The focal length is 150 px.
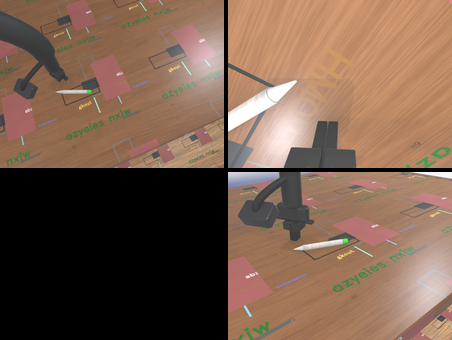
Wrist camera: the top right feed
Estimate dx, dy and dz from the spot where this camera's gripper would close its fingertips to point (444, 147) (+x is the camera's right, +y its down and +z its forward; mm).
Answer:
(114, 26, 28)

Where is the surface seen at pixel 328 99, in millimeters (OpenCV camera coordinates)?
(-9, 11, 110)

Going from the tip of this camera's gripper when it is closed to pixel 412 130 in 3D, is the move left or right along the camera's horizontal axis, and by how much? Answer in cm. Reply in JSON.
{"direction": "right", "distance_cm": 7.5}

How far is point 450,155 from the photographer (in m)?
0.154

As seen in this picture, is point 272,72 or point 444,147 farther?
point 444,147

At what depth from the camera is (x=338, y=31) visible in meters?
0.087

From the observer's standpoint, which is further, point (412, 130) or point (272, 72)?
point (412, 130)

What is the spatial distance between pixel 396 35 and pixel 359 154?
11.5cm

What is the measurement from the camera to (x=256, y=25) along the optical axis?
8.3 centimetres

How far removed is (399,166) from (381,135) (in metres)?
0.058

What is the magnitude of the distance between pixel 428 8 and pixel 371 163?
14.6 cm

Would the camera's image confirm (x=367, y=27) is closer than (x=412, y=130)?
Yes

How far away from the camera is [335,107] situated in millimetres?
115

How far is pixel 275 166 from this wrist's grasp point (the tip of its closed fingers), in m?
0.078

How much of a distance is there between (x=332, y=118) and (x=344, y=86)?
32mm

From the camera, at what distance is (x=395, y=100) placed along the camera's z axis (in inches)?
4.51

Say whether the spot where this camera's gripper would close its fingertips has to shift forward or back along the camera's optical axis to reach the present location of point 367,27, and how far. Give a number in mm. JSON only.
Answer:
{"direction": "back", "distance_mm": 32}

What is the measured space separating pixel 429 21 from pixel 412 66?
2.9cm

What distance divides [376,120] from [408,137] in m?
0.040

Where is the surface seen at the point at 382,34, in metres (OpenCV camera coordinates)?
(0.026, -0.030, 0.089)

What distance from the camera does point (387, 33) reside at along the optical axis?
89 millimetres

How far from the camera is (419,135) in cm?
13.6

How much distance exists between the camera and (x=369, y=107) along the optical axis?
11.6 cm

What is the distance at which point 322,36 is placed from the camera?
0.288 ft

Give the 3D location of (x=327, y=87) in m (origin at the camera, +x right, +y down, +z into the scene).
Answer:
(-0.009, 0.002, 0.105)
